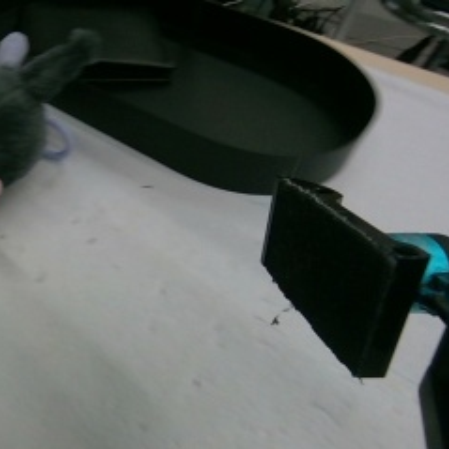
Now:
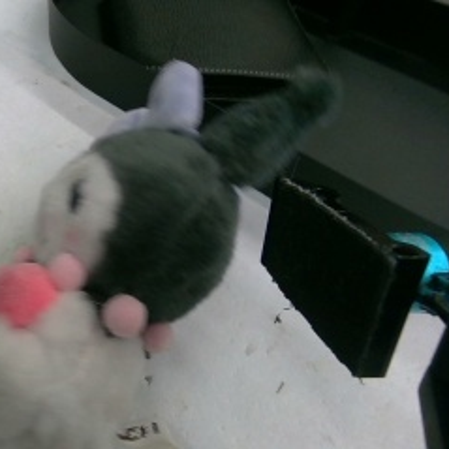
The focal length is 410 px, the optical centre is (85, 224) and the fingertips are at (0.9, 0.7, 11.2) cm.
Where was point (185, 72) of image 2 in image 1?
[16, 36]
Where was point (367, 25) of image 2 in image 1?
[210, 32]
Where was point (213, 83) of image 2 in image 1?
[92, 72]
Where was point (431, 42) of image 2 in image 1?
[253, 42]
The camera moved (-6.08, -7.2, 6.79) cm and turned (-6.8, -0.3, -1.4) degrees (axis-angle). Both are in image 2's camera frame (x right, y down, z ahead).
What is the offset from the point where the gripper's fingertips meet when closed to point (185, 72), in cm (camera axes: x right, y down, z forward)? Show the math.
Same point in image 1: (16, 36)
Lens distortion: small
With the camera's turn undone = (16, 36) rotated by (6.8, 0.3, 1.4) degrees = (19, -28)
Shift in x = 19 − 185 = -166 px
Pixels from centre = 19 − 85 = -66 px
Depth = (focal length × move right − pixels from centre × move ahead) ÷ shift = (410 × (-6.08) − (-66) × 6.79) ÷ (-166) = (-2492.8 − (-448.14)) ÷ (-166) = -2044.66 ÷ (-166) = 12.3 cm
Right of the camera = (x − centre x) × depth ÷ focal length = (185 − 85) × 12.3 ÷ 410 = 3.0 cm
Down from the camera = (y − centre y) × depth ÷ focal length = (72 − 224) × 12.3 ÷ 410 = -4.6 cm
Offset = (right, down, depth) − fingertips = (3.0, -4.6, 12.3) − (0.9, 0.7, 11.2) = (2.1, -5.3, 1.1) cm
Between the fingers? no
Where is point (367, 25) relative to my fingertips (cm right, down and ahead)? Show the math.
Same point in image 1: (210, 32)
Lens distortion: small
With the camera's turn undone = (210, 32) rotated by (6.8, 0.3, 1.4) degrees = (226, -28)
Shift in x = 226 − 367 = -141 px
Pixels from centre = 226 − 85 = 141 px
Depth = (focal length × move right − pixels from centre × move ahead) ÷ shift = (410 × (-6.08) − 141 × 6.79) ÷ (-141) = (-2492.8 − 957.39) ÷ (-141) = -3450.19 ÷ (-141) = 24.5 cm
Right of the camera ≈ 17.0 cm
Down from the camera ≈ -12.1 cm
Offset = (right, down, depth) − fingertips = (17.0, -12.1, 24.5) − (0.9, 0.7, 11.2) = (16.1, -12.8, 13.3) cm
Between the fingers? no
